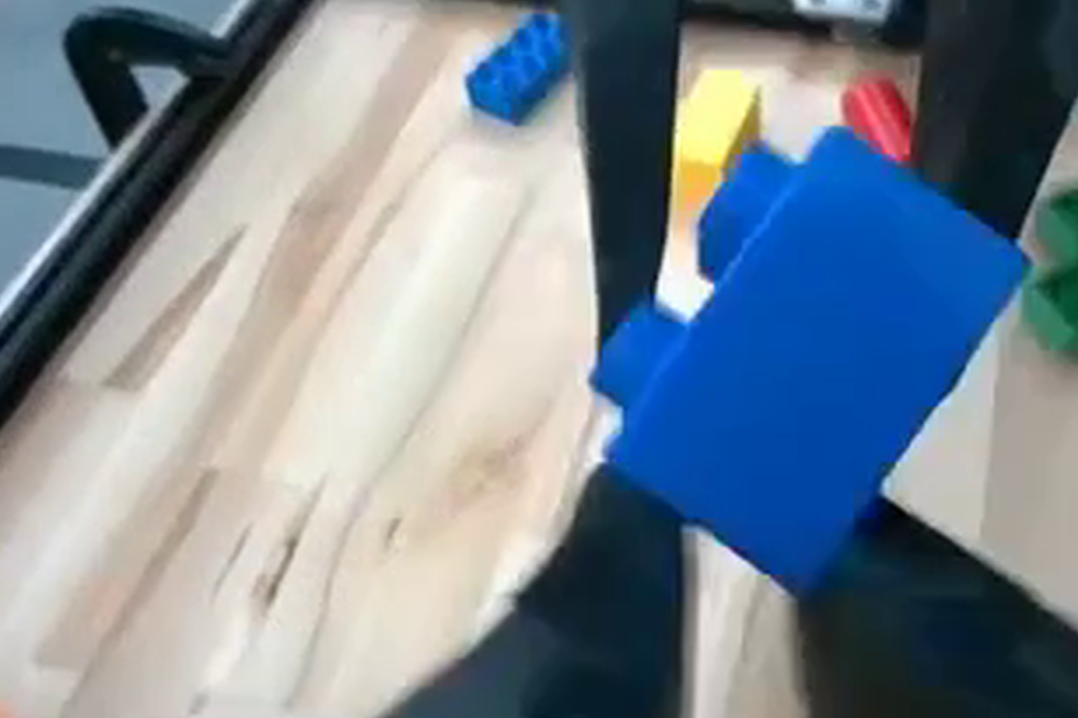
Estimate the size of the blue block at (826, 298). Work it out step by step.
Actual size ≈ 3.2 cm
Opposite edges: (680, 509), (912, 176)
Apparent size = √((912 - 680)² + (509 - 176)²) = 406 px
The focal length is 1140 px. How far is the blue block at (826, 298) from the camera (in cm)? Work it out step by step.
Distance from the camera = focal length · actual size / apparent size = 1140 · 3.2 / 406 = 9.0 cm
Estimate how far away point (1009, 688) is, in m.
0.064
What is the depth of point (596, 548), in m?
0.084
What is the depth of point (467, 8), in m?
0.652
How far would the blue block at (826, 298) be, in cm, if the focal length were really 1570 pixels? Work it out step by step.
Distance from the camera = focal length · actual size / apparent size = 1570 · 3.2 / 406 = 12.4 cm
